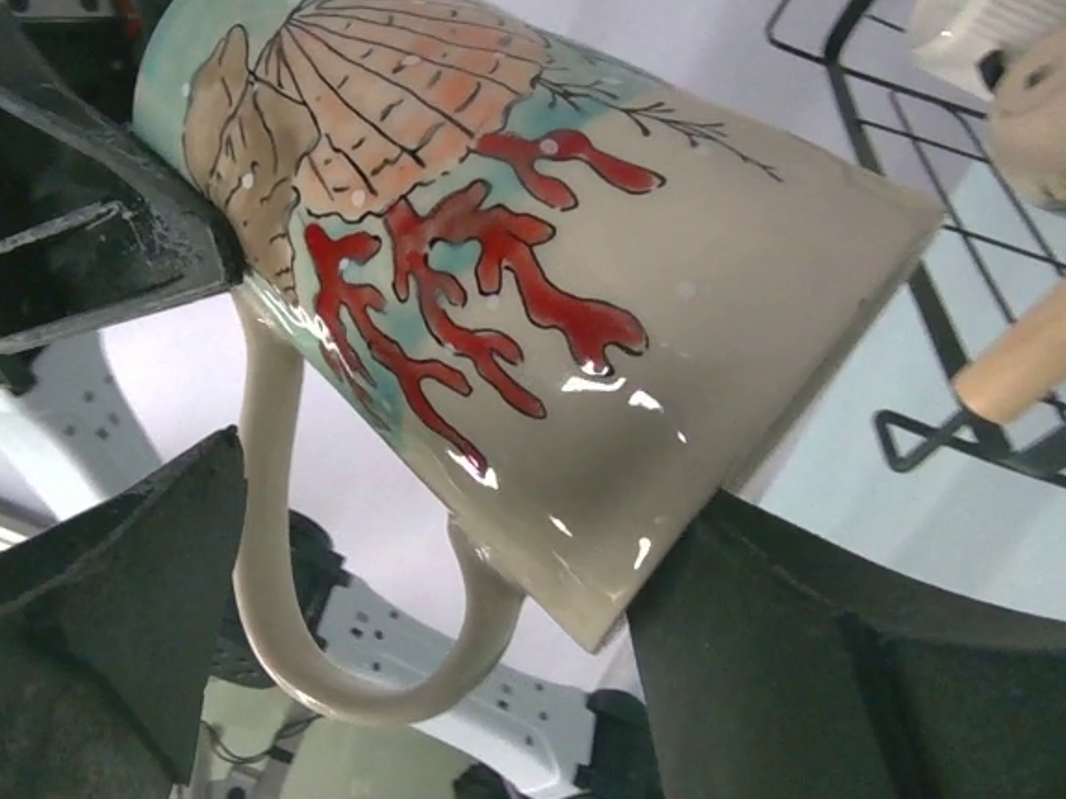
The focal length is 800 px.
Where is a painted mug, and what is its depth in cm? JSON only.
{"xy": [575, 269], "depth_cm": 10.5}
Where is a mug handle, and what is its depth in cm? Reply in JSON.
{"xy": [336, 692], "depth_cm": 14.1}
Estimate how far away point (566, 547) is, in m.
0.106
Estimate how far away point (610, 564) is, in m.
0.102
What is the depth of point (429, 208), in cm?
11.8
